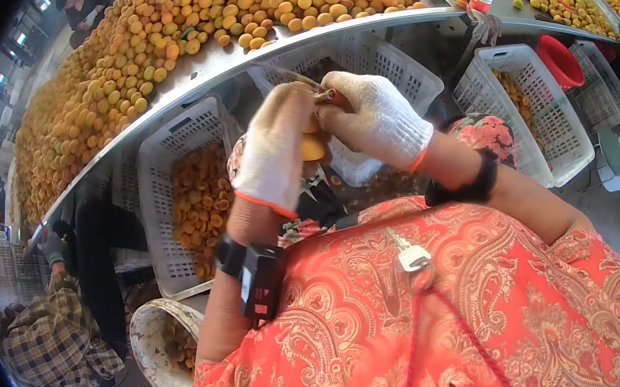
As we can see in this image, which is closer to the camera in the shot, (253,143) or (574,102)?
(253,143)

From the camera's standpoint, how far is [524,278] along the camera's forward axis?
122mm

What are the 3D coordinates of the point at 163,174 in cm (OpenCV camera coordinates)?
(-54.3, -7.2, 81.3)

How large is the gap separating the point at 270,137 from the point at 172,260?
2.276 ft

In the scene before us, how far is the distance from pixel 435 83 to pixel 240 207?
630 millimetres

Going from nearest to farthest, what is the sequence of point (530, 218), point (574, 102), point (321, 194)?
point (530, 218)
point (321, 194)
point (574, 102)

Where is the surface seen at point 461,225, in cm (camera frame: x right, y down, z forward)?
(12.5, 2.6, 18.1)

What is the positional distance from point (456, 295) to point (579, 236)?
170 mm

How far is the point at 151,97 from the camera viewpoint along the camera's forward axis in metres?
0.601

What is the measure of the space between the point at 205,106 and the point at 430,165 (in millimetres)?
745

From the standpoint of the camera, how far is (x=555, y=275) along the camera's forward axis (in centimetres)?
11.9

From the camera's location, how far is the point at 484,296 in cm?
12.9

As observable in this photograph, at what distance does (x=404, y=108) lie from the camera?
0.212m

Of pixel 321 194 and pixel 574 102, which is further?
pixel 574 102

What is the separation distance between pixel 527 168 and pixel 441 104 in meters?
0.393

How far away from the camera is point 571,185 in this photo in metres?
0.676

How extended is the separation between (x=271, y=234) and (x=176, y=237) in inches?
27.50

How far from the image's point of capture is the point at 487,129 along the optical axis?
0.372 m

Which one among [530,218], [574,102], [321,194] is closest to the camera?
[530,218]

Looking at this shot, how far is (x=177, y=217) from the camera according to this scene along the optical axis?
0.780 m

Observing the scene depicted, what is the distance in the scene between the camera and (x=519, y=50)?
0.577 m

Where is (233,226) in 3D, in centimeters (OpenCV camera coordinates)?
(-7.3, 3.0, 23.0)
